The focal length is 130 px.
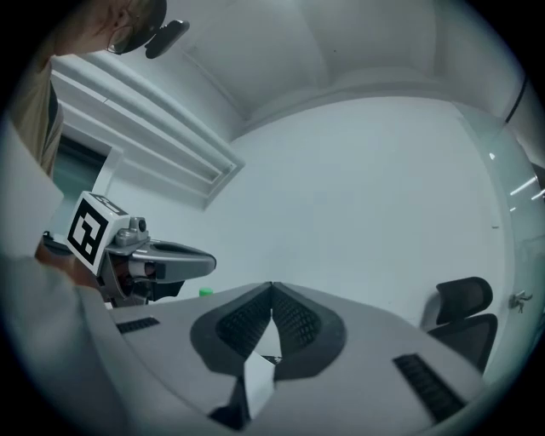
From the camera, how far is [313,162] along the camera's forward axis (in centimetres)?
77.0

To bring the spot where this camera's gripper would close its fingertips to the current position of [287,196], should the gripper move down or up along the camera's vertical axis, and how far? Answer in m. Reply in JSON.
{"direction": "up", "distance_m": 0.185}

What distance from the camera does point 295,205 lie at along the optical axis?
29.56 inches

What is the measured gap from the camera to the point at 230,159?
1055mm

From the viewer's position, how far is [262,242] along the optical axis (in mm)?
798

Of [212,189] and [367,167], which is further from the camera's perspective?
[212,189]

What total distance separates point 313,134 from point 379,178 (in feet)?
1.85

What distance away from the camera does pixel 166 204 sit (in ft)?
3.19

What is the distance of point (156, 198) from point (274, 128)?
126.5cm

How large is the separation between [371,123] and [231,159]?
113.2 cm

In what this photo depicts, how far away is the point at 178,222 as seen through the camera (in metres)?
1.06

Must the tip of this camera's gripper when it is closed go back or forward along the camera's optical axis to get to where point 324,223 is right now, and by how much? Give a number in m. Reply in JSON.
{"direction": "forward", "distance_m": 0.534}

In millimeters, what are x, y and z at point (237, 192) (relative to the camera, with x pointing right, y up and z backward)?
(-314, 216, -1068)

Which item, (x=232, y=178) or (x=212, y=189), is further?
(x=212, y=189)

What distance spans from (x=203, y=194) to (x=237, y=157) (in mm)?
580

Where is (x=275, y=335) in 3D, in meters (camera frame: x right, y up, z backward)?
(0.010, -0.664, -0.564)

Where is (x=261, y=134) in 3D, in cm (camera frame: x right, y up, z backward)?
(-12.8, 83.8, -115.9)

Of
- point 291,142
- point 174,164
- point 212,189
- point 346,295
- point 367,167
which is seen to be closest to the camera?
point 346,295

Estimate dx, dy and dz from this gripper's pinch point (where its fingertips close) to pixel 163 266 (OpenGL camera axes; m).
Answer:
(-0.111, -0.001, -0.002)

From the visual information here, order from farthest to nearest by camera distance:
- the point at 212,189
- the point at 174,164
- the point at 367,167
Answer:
the point at 212,189 → the point at 174,164 → the point at 367,167

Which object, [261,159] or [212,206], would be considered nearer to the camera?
[261,159]

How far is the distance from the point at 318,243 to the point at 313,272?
5.84 inches

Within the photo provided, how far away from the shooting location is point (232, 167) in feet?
4.01

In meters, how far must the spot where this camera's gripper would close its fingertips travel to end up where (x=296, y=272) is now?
0.60

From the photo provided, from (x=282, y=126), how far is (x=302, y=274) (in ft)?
3.96

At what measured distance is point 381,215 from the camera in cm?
50.6

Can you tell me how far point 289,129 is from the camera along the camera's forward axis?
969mm
